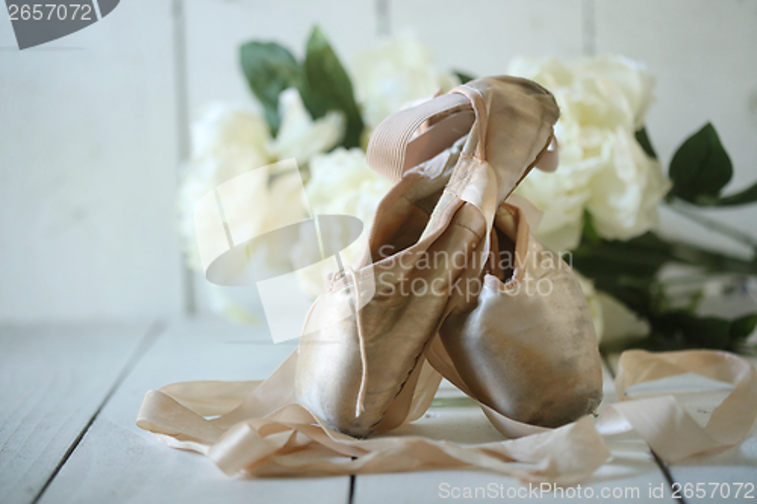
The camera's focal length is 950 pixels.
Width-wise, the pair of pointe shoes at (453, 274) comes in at 14.2cm.
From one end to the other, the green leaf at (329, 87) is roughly 9.6cm.
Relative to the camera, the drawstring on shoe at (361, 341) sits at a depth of 50.1cm.
